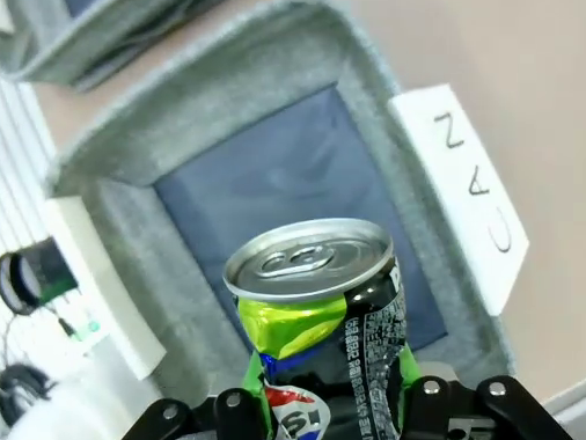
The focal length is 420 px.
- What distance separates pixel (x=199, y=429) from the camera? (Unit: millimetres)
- 106 mm
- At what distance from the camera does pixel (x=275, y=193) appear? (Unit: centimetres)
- 31.5 cm
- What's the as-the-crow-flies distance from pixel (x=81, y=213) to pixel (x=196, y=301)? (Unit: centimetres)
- 11.6 cm
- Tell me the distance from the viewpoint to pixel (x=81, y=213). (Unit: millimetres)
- 267 mm
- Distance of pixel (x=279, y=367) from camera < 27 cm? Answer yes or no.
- Yes
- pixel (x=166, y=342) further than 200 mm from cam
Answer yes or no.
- Yes
